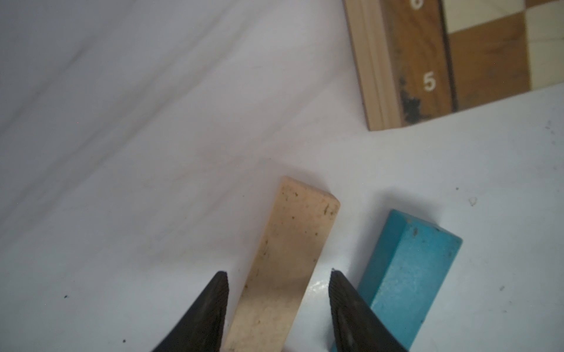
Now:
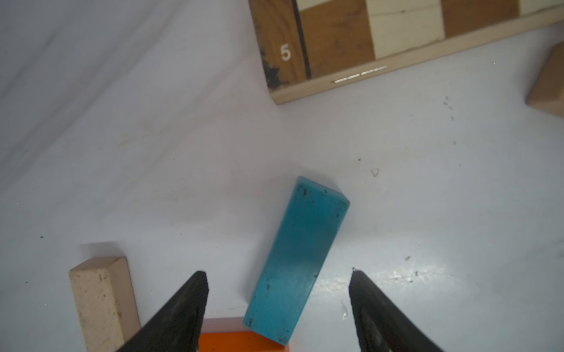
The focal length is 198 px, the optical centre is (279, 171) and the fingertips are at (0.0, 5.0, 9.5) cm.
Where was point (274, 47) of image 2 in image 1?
[416, 75]
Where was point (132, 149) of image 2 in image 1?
[187, 186]
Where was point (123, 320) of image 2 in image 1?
out of view
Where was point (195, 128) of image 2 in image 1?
[270, 159]
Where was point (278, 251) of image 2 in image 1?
[381, 297]
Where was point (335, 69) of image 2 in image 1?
[485, 101]
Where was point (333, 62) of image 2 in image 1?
[484, 93]
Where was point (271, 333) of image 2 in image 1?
out of view
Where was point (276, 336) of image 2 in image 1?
out of view
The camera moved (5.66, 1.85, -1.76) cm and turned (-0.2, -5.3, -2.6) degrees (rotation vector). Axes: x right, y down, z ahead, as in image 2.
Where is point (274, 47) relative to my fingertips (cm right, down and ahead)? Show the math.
Match in image 1: (416, 75)
Lens distortion: small
Without the rotation = (416, 75) rotated by (0.2, 5.3, 2.6) degrees = (450, 74)
Parallax in x = 450 - 274 = 176 px
Pixels from centre = 450 - 279 = 171 px
Depth = (focal length × move right - pixels from centre × move ahead) / parallax = (198 × 5.66 - 171 × (-1.76)) / 176 = (1120.68 - (-300.96)) / 176 = 1421.64 / 176 = 8.1 cm
Right of the camera ≈ -0.2 cm
Down from the camera ≈ -4.7 cm
From the fingertips = (right, down, depth) - fingertips = (-0.2, -4.7, 8.1) - (0.0, 5.0, 9.5) = (-0.2, -9.7, -1.4) cm
Between the fingers? no
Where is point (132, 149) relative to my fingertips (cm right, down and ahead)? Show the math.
Match in image 1: (187, 186)
Lens distortion: small
Without the rotation = (187, 186) rotated by (0.2, 5.3, 2.6) degrees = (208, 181)
Parallax in x = 208 - 132 = 76 px
Pixels from centre = 208 - 279 = -71 px
Depth = (focal length × move right - pixels from centre × move ahead) / parallax = (198 × 5.66 - (-71) × (-1.76)) / 76 = (1120.68 - 124.96) / 76 = 995.72 / 76 = 13.1 cm
Right of the camera ≈ -9.7 cm
Down from the camera ≈ -1.3 cm
From the fingertips = (right, down, depth) - fingertips = (-9.7, -1.3, 13.1) - (0.0, 5.0, 9.5) = (-9.7, -6.3, 3.6) cm
Between the fingers? no
